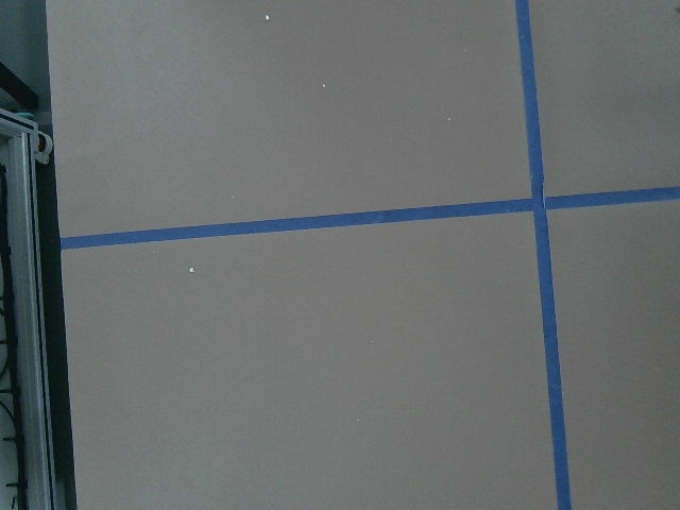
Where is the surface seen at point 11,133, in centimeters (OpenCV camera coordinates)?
(-80.7, -30.4, 120.5)

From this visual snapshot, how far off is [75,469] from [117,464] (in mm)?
39

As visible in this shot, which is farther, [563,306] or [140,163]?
[140,163]

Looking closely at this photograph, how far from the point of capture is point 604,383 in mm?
380

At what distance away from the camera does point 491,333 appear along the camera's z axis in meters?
0.389

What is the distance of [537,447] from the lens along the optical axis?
1.261 feet

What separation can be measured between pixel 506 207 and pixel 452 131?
0.244 feet

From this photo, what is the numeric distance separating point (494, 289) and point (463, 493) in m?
0.164

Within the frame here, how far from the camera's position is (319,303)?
40.4 centimetres

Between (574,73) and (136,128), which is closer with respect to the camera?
(574,73)

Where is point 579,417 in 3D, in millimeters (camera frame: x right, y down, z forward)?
(185, 124, 381)

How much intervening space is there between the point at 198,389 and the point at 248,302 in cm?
8.5

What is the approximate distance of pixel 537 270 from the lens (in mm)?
385

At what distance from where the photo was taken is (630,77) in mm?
379

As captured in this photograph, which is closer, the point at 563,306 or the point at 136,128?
the point at 563,306

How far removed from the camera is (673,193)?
37.5 centimetres

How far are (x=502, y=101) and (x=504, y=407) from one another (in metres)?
0.241

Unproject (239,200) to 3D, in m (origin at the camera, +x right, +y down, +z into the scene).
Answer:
(-0.084, -0.047, 0.411)

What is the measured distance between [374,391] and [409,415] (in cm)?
3.4

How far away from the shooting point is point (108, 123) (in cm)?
42.3

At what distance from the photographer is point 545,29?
1.266 ft
